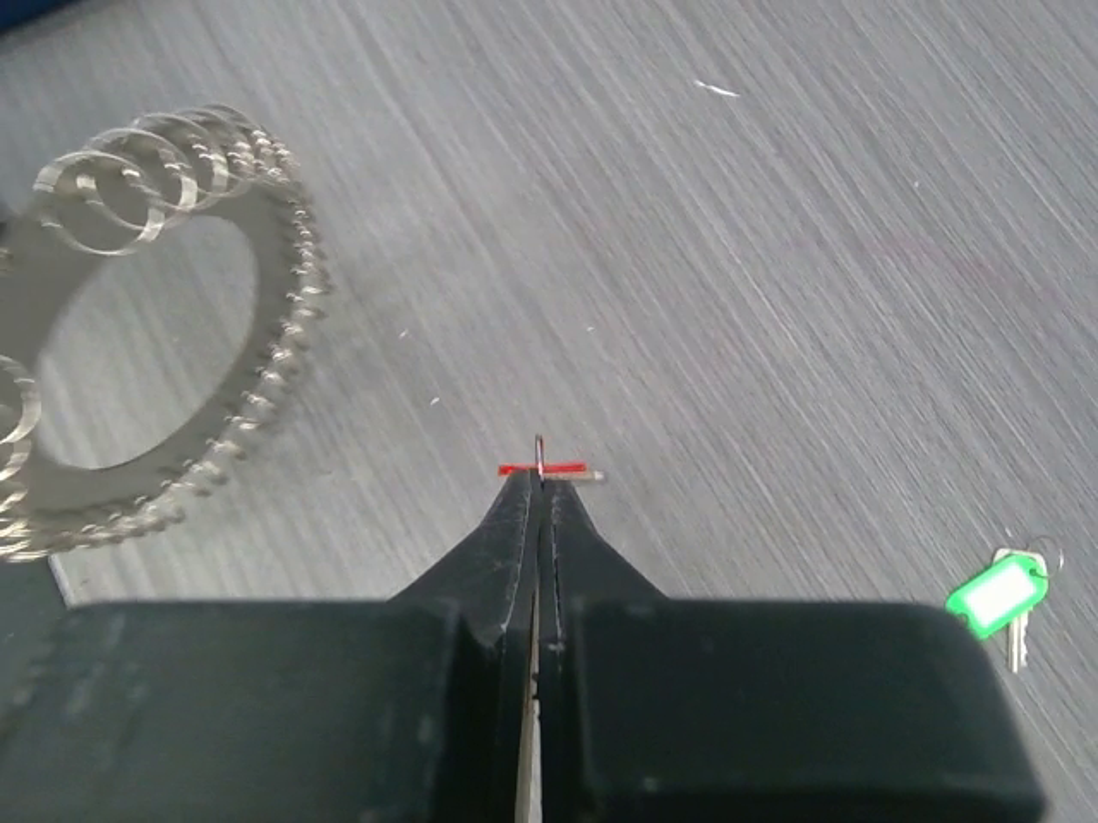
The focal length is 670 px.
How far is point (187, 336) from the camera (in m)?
0.300
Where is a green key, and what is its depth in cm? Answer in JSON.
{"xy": [1013, 583], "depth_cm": 29.2}
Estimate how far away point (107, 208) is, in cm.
15.0
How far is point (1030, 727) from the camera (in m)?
0.284
